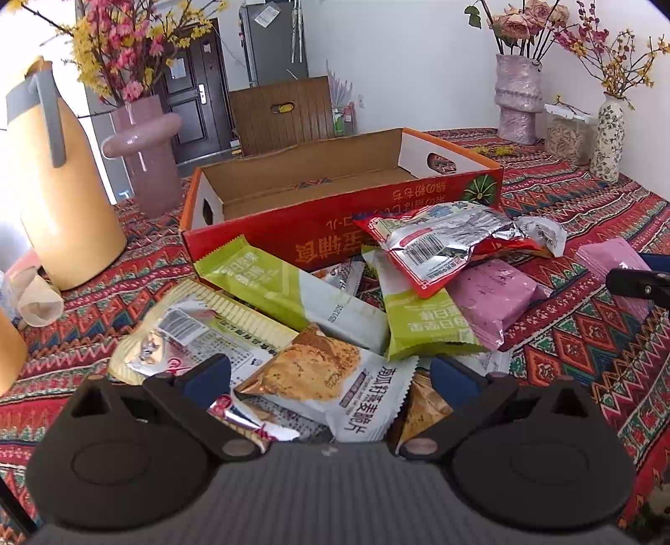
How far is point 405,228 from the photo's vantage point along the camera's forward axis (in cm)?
23.5

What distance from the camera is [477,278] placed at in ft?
0.731

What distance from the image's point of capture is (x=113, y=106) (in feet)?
1.131

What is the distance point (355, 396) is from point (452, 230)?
0.473 feet

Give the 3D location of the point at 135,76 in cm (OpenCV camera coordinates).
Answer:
(-29.6, -30.5, 32.7)

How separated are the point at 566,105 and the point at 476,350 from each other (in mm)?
705

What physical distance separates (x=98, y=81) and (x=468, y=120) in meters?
1.161

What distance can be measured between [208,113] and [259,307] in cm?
476.2

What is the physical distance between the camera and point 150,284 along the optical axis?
0.972 ft

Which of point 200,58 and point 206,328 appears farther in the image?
point 200,58

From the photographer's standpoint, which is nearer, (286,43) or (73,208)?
(73,208)

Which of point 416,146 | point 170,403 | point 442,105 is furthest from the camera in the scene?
point 442,105

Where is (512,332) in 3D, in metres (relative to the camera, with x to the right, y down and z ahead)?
(0.134, 0.039, 0.201)

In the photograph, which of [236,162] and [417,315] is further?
[236,162]

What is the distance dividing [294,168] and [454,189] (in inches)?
10.02

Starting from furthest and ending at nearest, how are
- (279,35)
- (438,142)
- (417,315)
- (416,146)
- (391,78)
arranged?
(279,35) > (391,78) > (416,146) > (438,142) > (417,315)

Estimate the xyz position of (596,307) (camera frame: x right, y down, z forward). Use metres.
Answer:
(0.235, 0.025, 0.203)

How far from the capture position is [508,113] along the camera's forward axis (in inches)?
24.73

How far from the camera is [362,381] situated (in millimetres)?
148

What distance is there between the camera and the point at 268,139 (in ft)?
3.692

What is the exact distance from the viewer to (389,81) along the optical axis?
4.602ft

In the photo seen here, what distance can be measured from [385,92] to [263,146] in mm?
829

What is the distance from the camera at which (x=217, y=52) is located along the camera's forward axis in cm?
341.8
